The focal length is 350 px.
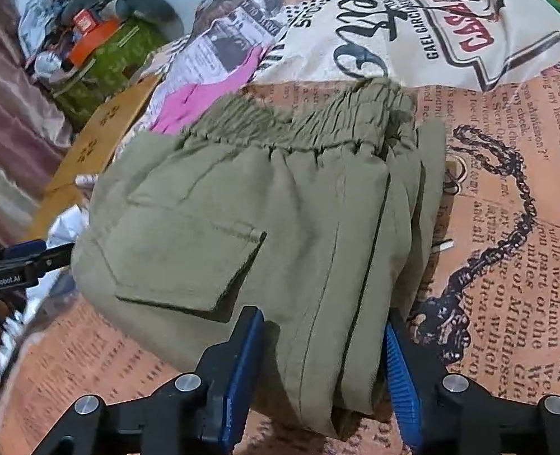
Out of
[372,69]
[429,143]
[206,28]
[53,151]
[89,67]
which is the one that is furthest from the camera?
[53,151]

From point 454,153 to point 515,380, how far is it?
168 millimetres

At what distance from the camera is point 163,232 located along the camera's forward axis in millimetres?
180

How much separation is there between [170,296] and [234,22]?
67.2 cm

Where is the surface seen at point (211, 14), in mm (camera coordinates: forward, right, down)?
(678, -170, -488)

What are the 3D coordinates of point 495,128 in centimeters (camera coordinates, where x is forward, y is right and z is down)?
(23.8, 17.6, -8.4)

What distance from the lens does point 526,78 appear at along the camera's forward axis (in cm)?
22.5

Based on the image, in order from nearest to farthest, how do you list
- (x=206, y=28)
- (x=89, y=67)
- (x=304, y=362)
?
(x=304, y=362), (x=206, y=28), (x=89, y=67)

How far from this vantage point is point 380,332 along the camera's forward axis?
0.112m

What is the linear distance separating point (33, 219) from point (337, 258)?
0.951 meters

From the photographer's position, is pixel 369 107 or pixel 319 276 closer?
pixel 319 276

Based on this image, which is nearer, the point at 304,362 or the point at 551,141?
the point at 304,362

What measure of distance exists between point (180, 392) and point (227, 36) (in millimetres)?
709

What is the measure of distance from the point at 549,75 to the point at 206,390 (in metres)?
0.326

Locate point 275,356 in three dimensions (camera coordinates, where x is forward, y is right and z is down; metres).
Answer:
(0.119, -0.002, 0.046)

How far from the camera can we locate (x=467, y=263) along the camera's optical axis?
0.488 ft

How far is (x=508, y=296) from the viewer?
135 millimetres

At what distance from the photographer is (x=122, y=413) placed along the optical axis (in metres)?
0.072

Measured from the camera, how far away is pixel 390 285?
0.408 ft

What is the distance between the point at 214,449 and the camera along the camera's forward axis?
0.064m

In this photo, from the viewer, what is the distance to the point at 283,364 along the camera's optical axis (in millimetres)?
116

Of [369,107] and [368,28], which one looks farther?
[368,28]
